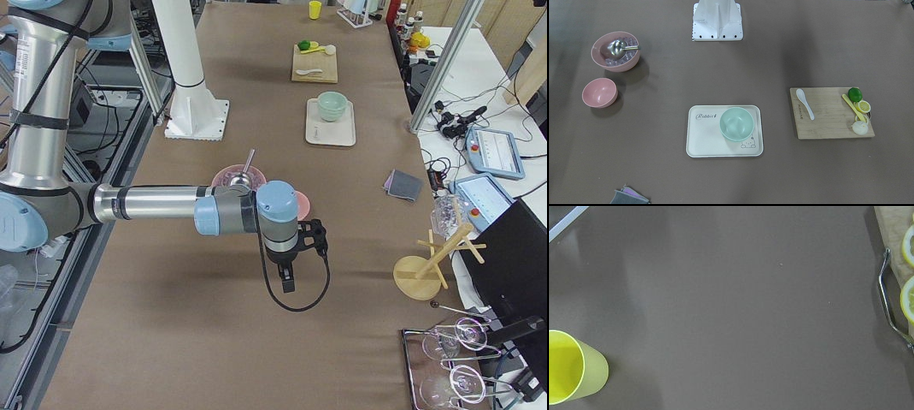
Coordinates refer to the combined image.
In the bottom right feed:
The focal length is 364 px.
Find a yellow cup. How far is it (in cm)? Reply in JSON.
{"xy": [558, 366], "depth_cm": 42.5}
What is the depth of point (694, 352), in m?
0.427
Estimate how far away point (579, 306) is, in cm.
45.9
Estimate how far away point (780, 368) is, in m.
0.408
